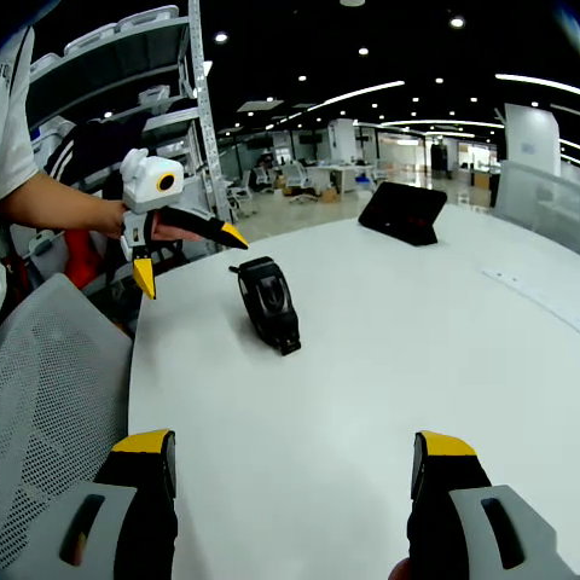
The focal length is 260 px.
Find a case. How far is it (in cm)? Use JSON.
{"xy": [270, 306], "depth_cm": 26.4}
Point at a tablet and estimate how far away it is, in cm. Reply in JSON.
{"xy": [402, 212], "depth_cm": 53.0}
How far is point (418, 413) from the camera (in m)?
0.186
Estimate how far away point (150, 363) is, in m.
0.282
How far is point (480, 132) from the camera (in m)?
3.340
